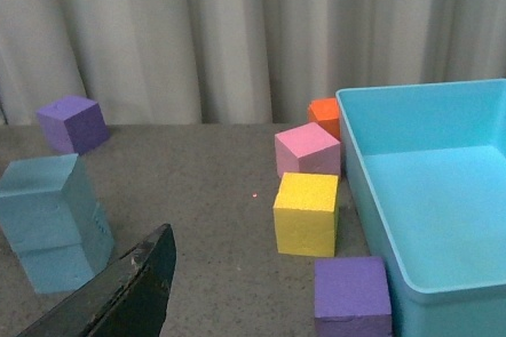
(1) How far in front of the tool tip does the block at x=352, y=288 sit along the gripper's pointing direction, ignoring sideways offset (mm)? Roughly is fine. Use a full sentence.
Solution: The fingertips would draw level with the block at x=352, y=288 after a forward move of 175 mm.
(2) Calculate the end-effector-frame translation, excluding approach, that aligns the gripper with the block at x=352, y=288. Measure in mm. Roughly is fine. Use a full sentence.
Solution: Aligning the claw with the block at x=352, y=288 in the gripper's frame takes 20 mm right and 216 mm down.
